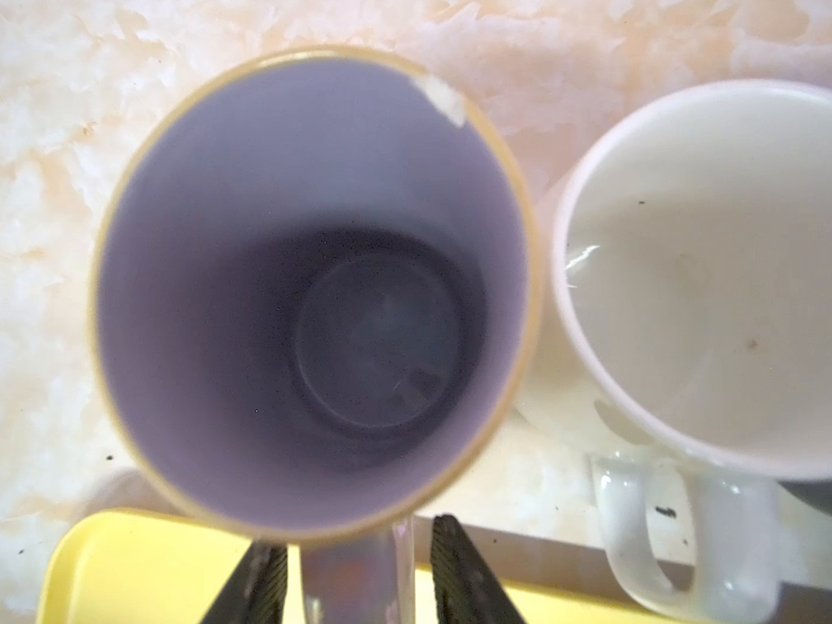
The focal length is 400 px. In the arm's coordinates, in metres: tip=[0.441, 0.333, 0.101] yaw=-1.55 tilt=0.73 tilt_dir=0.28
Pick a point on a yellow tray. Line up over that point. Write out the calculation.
Yellow tray: pixel (140, 570)
Spot straight below the gripper: (352, 539)
Error right in the image ≈ -0.119 m
Error up in the image ≈ -0.039 m
Image right, in the arm's axes = (cos(yaw), sin(yaw)) = (cos(-1.55), sin(-1.55)) = (0.021, -1.000)
Image up, in the arm's axes = (-sin(yaw), cos(yaw)) = (1.000, 0.021)
Move = error right × image right + error up × image up = -0.119 × (0.021, -1.000) + (-0.039) × (1.000, 0.021) = (-0.041, 0.118) m
Target = tip + move = (0.441, 0.333) + (-0.041, 0.118) = (0.400, 0.451) m
Length of the move = √((-0.041)² + 0.118²) = 0.125 m
Lined up before the move (within 0.02 m)? 0.125 ≥ 0.02, so no
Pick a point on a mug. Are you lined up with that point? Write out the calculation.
Mug: pixel (698, 361)
Spot straight below the gripper: (352, 539)
Error right in the image ≈ 0.123 m
Error up in the image ≈ 0.046 m
Image right, in the arm's axes = (cos(yaw), sin(yaw)) = (cos(-1.55), sin(-1.55)) = (0.021, -1.000)
Image up, in the arm's axes = (-sin(yaw), cos(yaw)) = (1.000, 0.021)
Move = error right × image right + error up × image up = 0.123 × (0.021, -1.000) + 0.046 × (1.000, 0.021) = (0.049, -0.122) m
Target = tip + move = (0.441, 0.333) + (0.049, -0.122) = (0.490, 0.211) m
Length of the move = √(0.049² + (-0.122)²) = 0.131 m
Lined up (within 0.02 m)? 0.131 ≥ 0.02, so no
